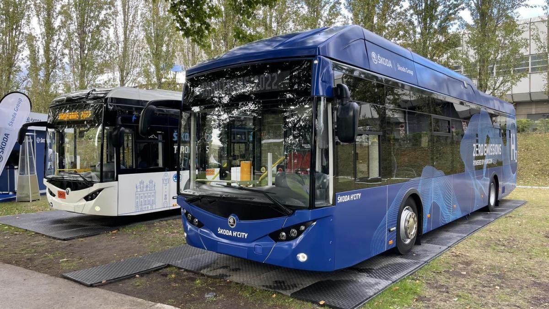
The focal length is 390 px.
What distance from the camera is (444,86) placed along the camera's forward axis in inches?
314

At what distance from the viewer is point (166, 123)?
10.1m

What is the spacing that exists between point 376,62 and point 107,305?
15.8 feet

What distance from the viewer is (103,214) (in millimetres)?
8875

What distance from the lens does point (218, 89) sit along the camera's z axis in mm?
5238

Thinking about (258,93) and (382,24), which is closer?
(258,93)

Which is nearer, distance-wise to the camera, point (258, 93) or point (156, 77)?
point (258, 93)

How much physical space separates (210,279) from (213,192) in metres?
1.38

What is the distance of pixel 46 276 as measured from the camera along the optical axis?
5.90 metres

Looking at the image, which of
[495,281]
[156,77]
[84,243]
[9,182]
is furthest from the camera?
[156,77]

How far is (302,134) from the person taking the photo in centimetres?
454

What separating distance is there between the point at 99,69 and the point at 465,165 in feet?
67.5

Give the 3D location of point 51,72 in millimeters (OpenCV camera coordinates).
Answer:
(-12292, -4548, 21672)

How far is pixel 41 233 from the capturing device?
28.9 ft

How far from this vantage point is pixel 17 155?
15.2 metres

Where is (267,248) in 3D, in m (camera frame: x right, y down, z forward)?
(-0.08, 1.12, 4.66)

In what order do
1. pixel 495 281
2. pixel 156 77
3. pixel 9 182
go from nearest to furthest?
pixel 495 281 → pixel 9 182 → pixel 156 77

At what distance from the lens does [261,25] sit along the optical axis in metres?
17.9

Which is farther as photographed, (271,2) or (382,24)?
(382,24)

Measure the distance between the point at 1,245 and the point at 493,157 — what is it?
12080 mm

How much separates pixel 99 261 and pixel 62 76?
19.0m

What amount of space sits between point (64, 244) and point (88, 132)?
2536 millimetres

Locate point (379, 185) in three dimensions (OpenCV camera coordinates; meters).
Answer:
(1.49, 0.44, 5.61)
